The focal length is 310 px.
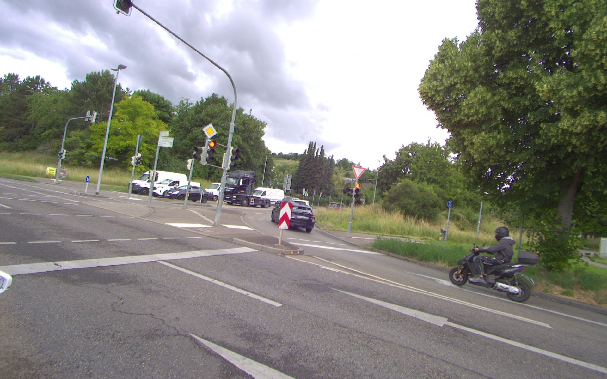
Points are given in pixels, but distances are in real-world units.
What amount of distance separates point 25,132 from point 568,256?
249 ft

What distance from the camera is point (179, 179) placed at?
34622 mm

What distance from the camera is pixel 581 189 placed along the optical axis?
10311 millimetres

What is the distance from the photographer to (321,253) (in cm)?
987

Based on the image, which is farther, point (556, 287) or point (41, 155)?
point (41, 155)

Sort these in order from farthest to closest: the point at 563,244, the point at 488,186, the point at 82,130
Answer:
the point at 82,130, the point at 488,186, the point at 563,244

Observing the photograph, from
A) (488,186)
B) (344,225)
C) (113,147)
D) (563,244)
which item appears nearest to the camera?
(563,244)

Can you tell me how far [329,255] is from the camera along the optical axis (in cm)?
968

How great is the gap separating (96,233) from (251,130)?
54.5 metres

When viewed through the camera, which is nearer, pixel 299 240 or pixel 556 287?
pixel 556 287

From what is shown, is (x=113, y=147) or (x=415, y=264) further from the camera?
(x=113, y=147)

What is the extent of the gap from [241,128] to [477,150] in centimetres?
5265

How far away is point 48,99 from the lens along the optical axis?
4884 centimetres

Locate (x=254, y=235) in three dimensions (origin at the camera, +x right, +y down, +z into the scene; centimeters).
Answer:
(-180, 128, 1110)

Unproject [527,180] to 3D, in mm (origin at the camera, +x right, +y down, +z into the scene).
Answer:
(7300, -550, 10224)

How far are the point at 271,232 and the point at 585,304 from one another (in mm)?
10321

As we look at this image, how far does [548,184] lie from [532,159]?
1445mm

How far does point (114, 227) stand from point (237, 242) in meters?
3.53

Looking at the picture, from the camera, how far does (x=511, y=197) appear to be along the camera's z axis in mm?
11791

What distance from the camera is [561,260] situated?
999 centimetres

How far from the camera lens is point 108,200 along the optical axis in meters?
18.1

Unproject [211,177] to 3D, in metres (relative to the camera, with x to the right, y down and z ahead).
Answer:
(-17.12, -3.62, 56.85)

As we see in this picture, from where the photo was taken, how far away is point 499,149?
372 inches
